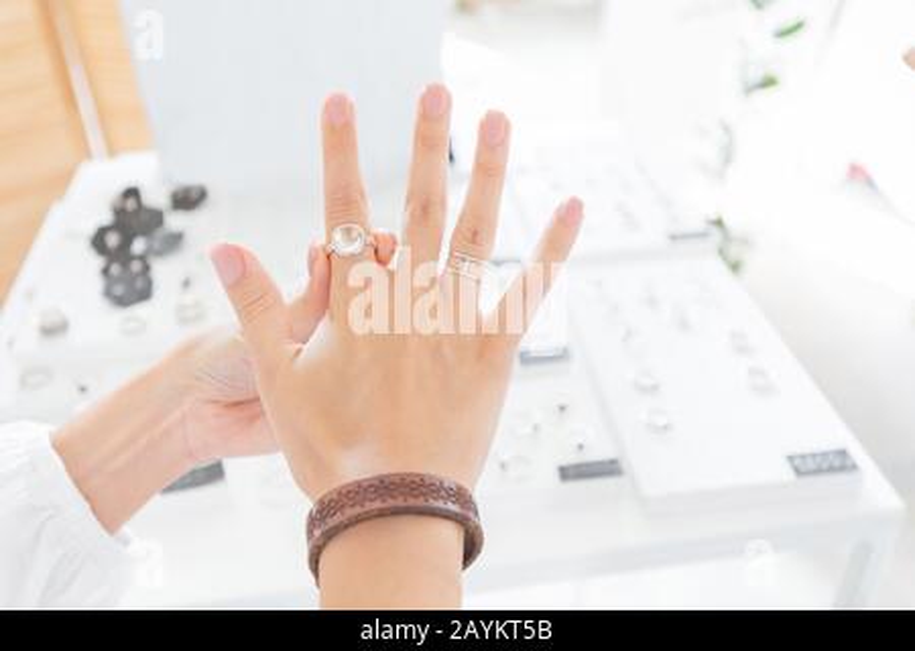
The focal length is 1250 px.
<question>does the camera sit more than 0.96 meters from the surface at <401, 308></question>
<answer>No</answer>
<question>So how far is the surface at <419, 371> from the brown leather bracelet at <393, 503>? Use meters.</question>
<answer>0.057 meters</answer>
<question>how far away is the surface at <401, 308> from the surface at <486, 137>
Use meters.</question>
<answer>approx 0.078 meters</answer>
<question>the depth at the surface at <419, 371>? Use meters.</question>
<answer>It's roughly 0.496 meters from the lens.</answer>
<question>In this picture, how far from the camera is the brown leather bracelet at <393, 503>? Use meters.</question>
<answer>Close to 0.467 meters.</answer>
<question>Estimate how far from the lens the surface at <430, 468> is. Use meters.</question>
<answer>Around 0.478 meters.</answer>
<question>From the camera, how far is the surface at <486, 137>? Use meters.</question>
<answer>That's 0.509 meters.</answer>
